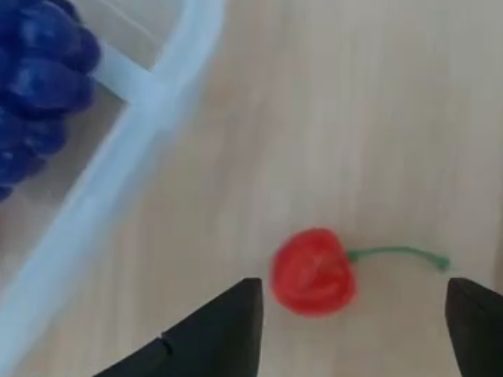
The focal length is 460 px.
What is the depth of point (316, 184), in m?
0.150
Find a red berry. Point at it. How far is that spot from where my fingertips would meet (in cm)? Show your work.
Where the fingertips would meet: pixel (359, 302), depth ≈ 11.0 cm
Red berry: pixel (315, 287), depth ≈ 13.0 cm
Ahead = object depth − fingertip depth = 13.0 − 11.0 = 2.0 cm
Right of the fingertips ≈ -1.1 cm
Down from the fingertips ≈ -0.1 cm
Total distance = √(ahead² + right² + down²) = √(2.0² + (-1.1)² + (-0.1)²) = 2.3 cm
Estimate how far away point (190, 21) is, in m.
0.152
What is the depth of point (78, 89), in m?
0.125
